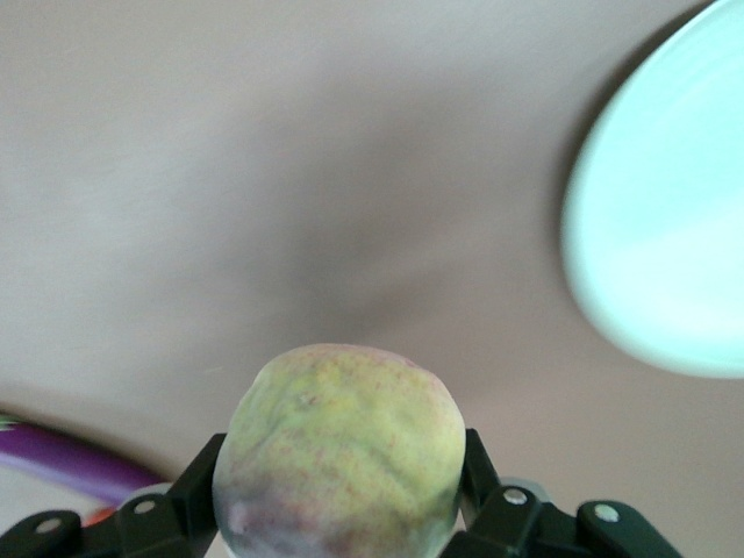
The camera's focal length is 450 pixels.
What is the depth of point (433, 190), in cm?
28.2
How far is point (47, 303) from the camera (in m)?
0.366
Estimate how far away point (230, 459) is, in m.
0.120
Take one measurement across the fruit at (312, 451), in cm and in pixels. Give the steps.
True size ≈ 6.8 cm
Endpoints: (220, 451), (463, 451)
Size in pixels = 463 − 220 = 243 px
